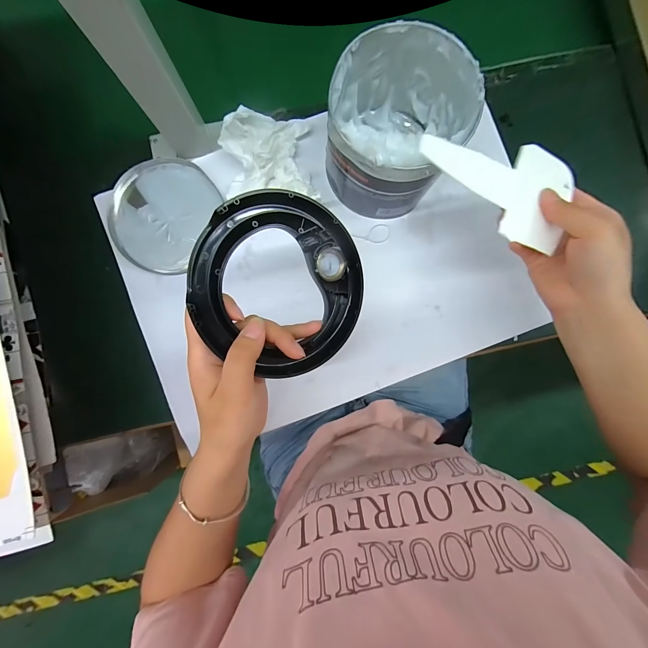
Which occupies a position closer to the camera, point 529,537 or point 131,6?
point 529,537

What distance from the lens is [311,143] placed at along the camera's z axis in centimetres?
34.0

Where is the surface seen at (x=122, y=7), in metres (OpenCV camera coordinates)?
(-0.147, -0.230, 0.208)

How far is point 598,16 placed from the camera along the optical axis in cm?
35.4

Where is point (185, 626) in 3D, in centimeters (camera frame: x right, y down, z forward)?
(-11.0, 24.0, 22.7)

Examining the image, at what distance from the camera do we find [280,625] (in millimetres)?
175

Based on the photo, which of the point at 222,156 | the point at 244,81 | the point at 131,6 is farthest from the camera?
the point at 244,81

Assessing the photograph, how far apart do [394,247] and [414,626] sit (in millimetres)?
317

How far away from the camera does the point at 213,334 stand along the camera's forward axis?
7.55 inches

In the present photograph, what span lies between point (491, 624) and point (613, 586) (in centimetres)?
7.7

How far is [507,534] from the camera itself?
191 mm

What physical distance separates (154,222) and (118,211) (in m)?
0.043

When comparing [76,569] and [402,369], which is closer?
[402,369]

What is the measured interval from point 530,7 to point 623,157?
247 mm

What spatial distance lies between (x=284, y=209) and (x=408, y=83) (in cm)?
22.9

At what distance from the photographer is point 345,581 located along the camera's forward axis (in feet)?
0.610

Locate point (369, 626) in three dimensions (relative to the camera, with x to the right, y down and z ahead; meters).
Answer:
(0.026, 0.175, 0.165)

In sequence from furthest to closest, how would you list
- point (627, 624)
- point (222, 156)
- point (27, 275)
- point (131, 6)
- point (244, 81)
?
point (244, 81) → point (27, 275) → point (222, 156) → point (131, 6) → point (627, 624)

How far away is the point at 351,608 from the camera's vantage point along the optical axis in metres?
0.174

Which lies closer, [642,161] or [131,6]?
[131,6]

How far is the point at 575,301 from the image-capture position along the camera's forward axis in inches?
9.78

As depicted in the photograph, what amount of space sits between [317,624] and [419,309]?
0.281m

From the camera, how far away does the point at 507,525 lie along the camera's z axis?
19.5 cm
